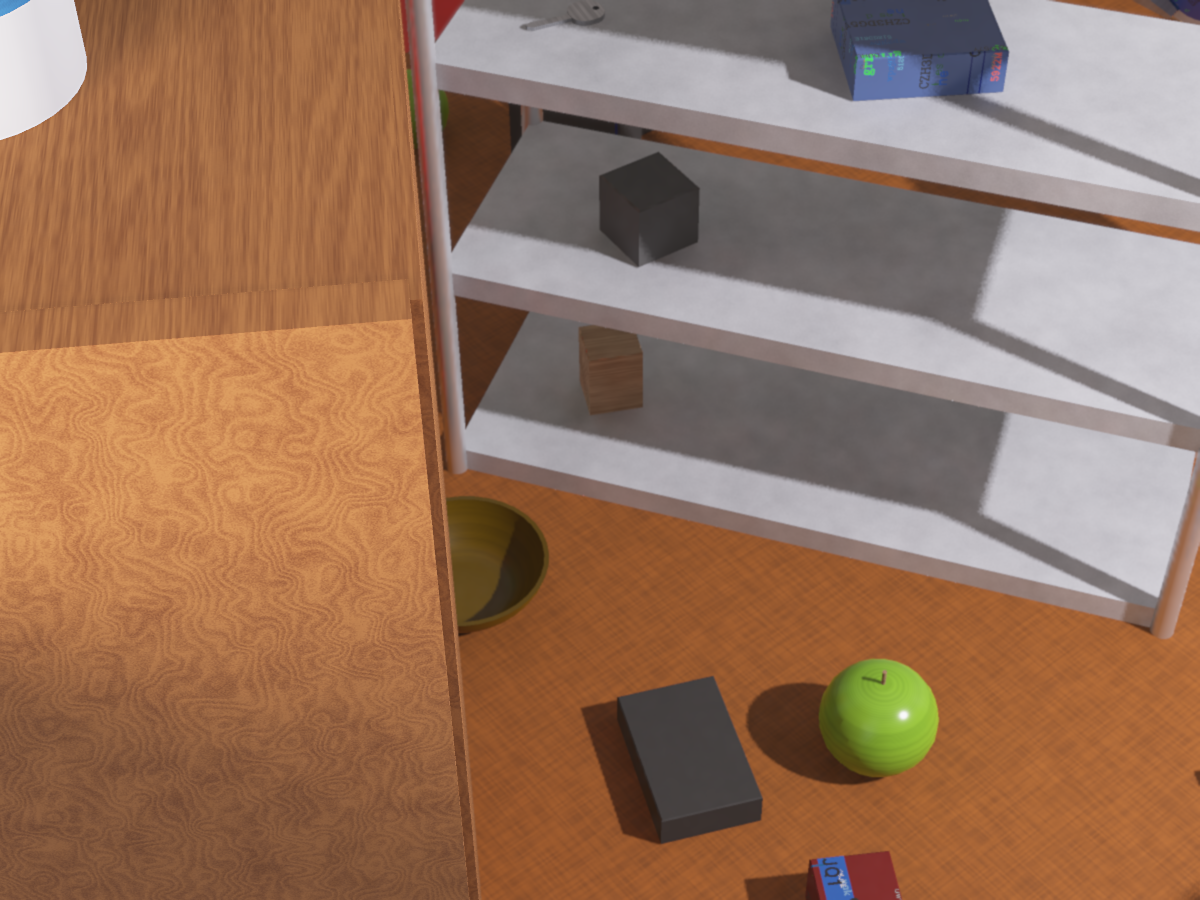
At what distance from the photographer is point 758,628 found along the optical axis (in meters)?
1.256

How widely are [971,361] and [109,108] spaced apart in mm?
659

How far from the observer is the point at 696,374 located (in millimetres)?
1394

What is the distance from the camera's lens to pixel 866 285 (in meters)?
1.226

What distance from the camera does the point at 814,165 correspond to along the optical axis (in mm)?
1590

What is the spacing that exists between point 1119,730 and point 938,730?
10.6cm

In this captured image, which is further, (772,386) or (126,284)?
(772,386)

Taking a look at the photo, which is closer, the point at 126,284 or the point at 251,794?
the point at 126,284

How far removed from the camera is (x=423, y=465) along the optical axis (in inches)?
23.55

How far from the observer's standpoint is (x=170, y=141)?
619 mm

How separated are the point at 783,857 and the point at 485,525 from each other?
0.297 metres

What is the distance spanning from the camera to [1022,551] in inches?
50.20

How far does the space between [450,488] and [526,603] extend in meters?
0.140

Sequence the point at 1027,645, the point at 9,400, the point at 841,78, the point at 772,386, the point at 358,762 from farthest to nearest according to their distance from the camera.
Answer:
the point at 772,386, the point at 1027,645, the point at 841,78, the point at 358,762, the point at 9,400

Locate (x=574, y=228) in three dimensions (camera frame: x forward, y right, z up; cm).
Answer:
(126.7, -1.6, 13.8)

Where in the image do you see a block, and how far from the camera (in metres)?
(649, 208), 1.212 metres

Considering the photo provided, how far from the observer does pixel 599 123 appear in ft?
4.933

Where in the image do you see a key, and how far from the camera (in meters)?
(573,15), 1.158 meters

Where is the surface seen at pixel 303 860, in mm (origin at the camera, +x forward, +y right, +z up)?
(730, -106, -147)
